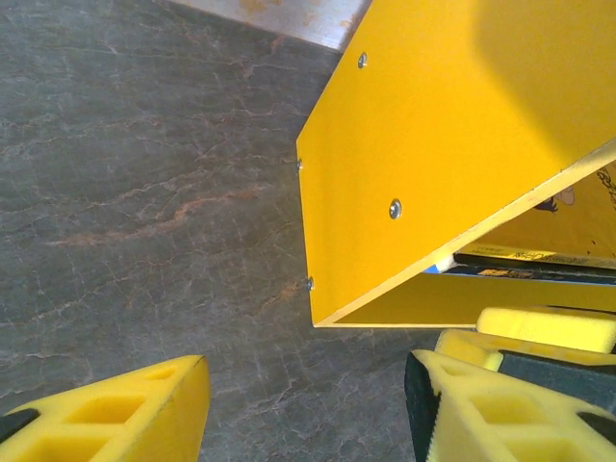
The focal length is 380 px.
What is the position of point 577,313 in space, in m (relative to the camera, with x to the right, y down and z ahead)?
(0.140, 0.042, 0.191)

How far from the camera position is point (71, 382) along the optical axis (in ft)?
0.793

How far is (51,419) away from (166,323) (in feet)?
0.741

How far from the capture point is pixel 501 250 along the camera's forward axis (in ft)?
0.653

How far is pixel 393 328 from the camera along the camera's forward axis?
349 millimetres

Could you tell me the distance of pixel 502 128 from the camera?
0.519 feet

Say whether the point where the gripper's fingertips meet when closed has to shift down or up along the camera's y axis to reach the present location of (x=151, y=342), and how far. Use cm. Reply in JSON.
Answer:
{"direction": "down", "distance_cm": 4.4}

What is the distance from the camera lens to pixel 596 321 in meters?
0.177

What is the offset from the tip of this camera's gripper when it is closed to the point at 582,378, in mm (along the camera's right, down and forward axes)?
(84, 10, 20)

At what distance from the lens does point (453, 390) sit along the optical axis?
0.230 feet

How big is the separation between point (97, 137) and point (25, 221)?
0.094 m

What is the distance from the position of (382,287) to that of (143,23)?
1.243 ft

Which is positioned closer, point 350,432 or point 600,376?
point 600,376

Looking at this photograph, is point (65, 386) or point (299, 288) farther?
point (299, 288)

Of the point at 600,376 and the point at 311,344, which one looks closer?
the point at 600,376

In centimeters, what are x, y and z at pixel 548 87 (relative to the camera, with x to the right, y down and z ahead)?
(9.2, -5.4, 14.1)

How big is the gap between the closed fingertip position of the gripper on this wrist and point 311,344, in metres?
0.228

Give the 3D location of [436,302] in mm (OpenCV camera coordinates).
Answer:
(129, 68, 365)

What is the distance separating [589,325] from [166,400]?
194mm

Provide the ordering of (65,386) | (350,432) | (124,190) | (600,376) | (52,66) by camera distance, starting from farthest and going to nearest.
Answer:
1. (52,66)
2. (124,190)
3. (350,432)
4. (65,386)
5. (600,376)

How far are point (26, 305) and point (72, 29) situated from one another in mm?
275

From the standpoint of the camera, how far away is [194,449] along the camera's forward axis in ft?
0.281

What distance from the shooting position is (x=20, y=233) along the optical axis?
0.884 feet

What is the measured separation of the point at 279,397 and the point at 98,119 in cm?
28.2

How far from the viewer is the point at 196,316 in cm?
29.0

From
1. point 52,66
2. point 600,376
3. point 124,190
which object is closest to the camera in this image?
point 600,376

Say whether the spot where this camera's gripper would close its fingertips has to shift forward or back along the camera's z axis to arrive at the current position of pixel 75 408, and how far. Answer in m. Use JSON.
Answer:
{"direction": "back", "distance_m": 0.026}
